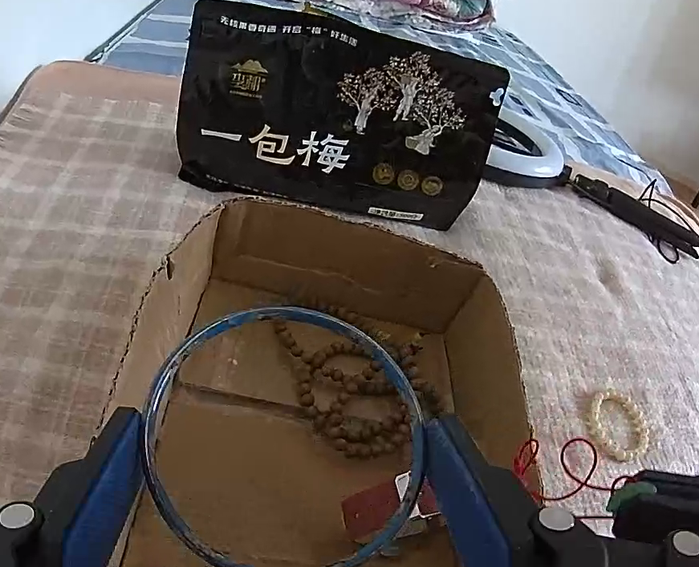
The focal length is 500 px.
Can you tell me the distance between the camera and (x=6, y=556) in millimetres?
54

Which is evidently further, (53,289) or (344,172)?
(344,172)

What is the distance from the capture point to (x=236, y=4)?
29.3cm

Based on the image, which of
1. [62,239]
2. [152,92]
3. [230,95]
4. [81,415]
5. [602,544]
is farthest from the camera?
[152,92]

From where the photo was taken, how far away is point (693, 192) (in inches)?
75.66

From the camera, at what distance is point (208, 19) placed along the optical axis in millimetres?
297

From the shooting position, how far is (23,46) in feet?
1.260

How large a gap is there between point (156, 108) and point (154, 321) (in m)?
0.317

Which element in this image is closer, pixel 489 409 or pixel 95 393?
pixel 95 393

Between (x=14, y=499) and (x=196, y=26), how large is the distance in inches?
12.21

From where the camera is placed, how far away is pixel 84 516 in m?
0.069

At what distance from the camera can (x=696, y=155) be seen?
6.099 feet

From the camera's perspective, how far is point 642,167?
0.822 metres

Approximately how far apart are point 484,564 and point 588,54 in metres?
1.964

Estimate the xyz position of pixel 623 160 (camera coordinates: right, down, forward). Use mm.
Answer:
(516, -225, 800)

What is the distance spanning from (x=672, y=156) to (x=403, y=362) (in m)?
2.257

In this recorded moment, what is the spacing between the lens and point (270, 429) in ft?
0.774

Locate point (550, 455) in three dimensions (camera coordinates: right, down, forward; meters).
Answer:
(0.127, 0.105, 0.277)

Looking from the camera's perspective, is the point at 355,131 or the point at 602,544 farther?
the point at 355,131

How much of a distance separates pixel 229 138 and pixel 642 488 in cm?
32.8

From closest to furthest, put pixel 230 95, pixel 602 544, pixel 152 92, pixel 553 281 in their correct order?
pixel 602 544
pixel 230 95
pixel 553 281
pixel 152 92

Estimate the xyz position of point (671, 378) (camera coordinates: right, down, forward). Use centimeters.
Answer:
(28.9, 8.1, 36.7)

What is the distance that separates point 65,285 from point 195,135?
147 mm
